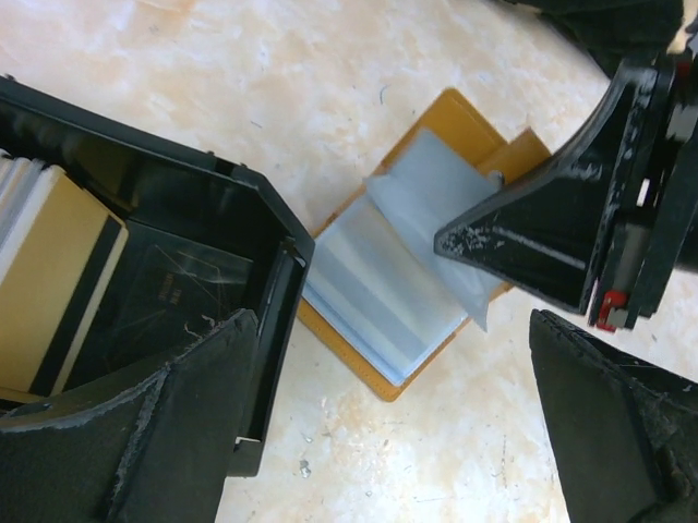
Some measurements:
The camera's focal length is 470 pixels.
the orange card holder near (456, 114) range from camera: 9 inches
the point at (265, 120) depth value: 12 inches
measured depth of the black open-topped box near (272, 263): 9 inches
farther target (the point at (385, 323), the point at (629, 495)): the point at (385, 323)
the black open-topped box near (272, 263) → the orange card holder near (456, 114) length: 5 inches
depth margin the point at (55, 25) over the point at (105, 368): 2 inches
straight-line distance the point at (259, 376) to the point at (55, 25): 9 inches
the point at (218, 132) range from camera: 12 inches
